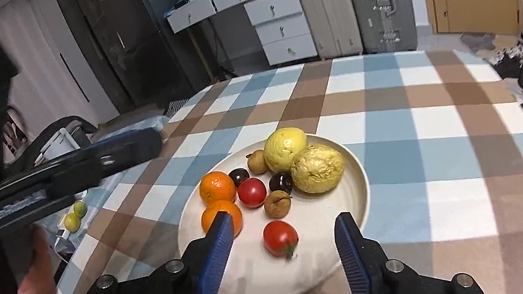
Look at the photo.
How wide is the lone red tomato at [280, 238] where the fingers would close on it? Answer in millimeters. Approximately 36 millimeters.
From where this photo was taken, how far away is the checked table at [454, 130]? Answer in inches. Approximately 11.0 inches.
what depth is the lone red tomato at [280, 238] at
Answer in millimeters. Approximately 227 millimeters.
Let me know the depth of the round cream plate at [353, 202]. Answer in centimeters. Approximately 25.0 centimeters.
